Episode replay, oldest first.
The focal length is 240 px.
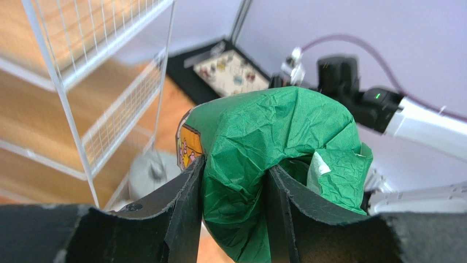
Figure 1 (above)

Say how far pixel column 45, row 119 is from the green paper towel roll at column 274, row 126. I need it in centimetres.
32.0 cm
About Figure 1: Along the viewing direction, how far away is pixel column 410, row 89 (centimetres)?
71.4 cm
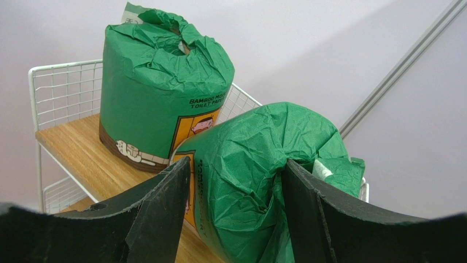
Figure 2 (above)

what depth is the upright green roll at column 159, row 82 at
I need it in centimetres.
17.7 cm
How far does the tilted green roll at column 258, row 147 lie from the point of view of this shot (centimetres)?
13.5 cm
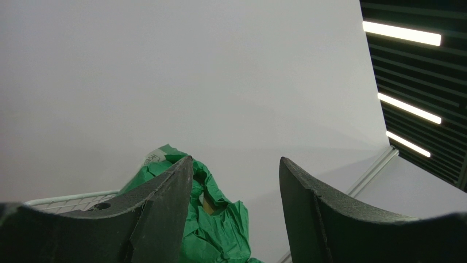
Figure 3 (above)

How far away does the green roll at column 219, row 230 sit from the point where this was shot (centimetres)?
17.6 cm
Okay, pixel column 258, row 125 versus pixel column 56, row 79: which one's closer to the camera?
pixel column 56, row 79
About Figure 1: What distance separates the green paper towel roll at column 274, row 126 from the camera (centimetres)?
12.2 cm
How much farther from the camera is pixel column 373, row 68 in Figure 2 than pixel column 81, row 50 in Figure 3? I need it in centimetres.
43.4 cm
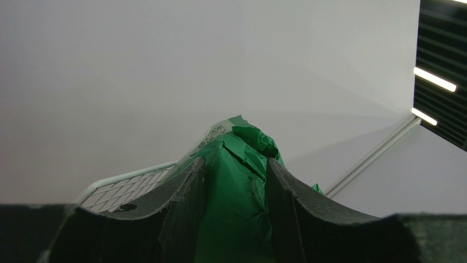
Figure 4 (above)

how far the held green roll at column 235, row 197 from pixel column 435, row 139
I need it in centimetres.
93.6 cm
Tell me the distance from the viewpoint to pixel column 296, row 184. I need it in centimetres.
10.0 cm
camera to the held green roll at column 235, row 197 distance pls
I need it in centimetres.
13.8 cm
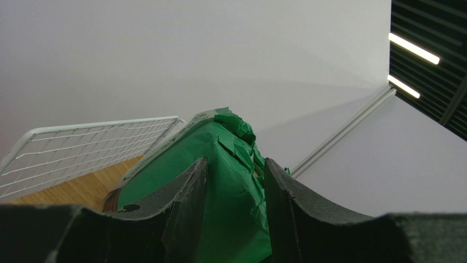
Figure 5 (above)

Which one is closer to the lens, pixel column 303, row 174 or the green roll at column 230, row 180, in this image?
the green roll at column 230, row 180
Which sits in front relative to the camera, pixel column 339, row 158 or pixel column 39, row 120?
pixel column 39, row 120
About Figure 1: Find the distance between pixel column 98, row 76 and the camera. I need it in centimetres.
36.5 cm
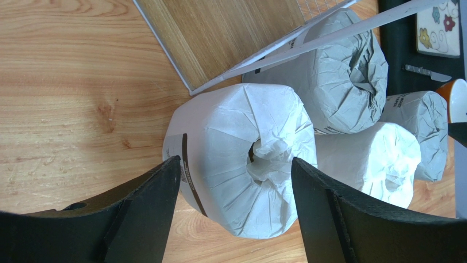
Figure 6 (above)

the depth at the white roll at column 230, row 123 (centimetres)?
14.4 cm
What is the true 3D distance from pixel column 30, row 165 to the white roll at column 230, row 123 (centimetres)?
16.6 cm
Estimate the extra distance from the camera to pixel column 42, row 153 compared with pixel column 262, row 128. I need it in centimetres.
3.5 cm
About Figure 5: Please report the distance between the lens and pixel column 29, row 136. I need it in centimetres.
11.8 cm
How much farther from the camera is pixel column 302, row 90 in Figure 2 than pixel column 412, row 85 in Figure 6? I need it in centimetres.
16.8 cm
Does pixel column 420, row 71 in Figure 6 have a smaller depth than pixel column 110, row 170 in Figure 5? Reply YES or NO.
NO
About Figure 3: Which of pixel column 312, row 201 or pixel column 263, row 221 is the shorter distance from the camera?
pixel column 312, row 201
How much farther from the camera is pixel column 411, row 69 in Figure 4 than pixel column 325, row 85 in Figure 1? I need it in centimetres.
18.2 cm
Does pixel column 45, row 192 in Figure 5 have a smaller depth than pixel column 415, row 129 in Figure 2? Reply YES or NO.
YES
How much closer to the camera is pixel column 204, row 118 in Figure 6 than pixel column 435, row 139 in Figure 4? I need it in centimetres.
64.4 cm
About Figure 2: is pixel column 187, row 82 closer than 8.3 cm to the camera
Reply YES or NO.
NO
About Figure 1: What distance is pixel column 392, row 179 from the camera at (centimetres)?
82.5 cm
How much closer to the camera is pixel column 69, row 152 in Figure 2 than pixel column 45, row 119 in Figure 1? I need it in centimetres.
8.0 cm
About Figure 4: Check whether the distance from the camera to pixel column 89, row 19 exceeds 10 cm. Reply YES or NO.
YES
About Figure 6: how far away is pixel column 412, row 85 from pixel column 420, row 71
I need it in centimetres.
3.7 cm
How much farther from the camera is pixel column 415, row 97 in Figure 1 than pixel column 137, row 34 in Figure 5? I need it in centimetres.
42.1 cm
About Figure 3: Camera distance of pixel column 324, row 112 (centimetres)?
56.8 cm
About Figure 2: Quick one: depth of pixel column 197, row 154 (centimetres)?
14.8 cm
